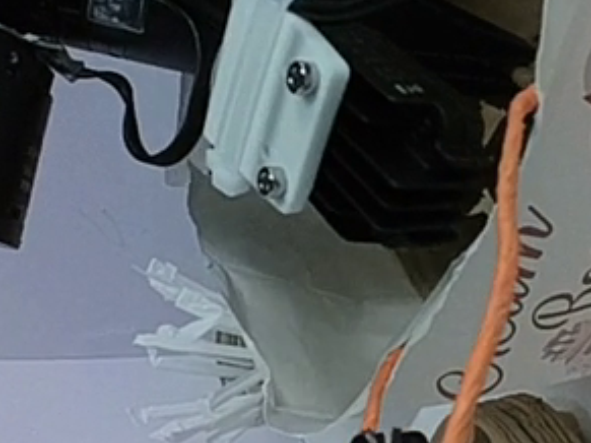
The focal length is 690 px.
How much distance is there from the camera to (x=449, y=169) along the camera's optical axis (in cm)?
12.6

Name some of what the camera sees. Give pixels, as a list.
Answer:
- orange cord handle [488, 322]

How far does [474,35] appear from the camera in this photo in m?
0.213

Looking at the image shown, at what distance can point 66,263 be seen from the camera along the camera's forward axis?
0.740 metres

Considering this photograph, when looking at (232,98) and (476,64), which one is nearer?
(232,98)

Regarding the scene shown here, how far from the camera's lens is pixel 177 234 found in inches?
30.35

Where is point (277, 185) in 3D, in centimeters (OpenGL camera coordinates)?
(-0.4, 0.7, -14.5)

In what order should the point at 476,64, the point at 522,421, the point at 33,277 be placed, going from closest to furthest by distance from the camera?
the point at 476,64 → the point at 522,421 → the point at 33,277

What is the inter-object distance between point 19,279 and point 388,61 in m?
0.684

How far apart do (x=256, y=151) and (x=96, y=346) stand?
0.741m

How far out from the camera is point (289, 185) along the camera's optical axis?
0.473 feet

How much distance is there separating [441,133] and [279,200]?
4.1cm

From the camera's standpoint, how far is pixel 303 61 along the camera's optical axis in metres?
0.133

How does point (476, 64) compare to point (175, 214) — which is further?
point (175, 214)

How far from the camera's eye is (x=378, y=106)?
0.419 ft

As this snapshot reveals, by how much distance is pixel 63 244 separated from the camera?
725 mm

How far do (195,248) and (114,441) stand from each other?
24.4cm

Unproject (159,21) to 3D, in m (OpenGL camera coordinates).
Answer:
(-0.040, 0.056, -0.191)
